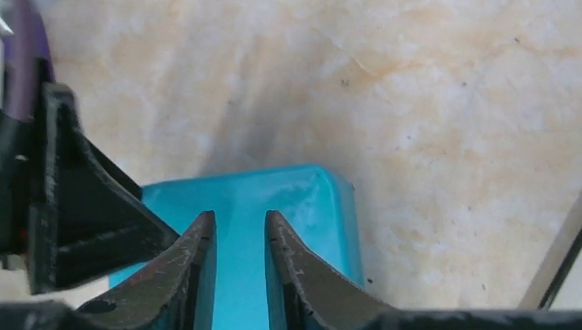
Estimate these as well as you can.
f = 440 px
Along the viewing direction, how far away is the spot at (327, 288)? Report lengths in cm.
9

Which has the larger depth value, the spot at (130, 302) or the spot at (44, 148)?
spot at (44, 148)

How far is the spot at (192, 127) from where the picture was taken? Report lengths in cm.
40

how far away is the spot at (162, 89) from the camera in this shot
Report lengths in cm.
41

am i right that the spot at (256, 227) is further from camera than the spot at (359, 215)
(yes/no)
no

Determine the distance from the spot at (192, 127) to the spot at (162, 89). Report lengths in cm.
5

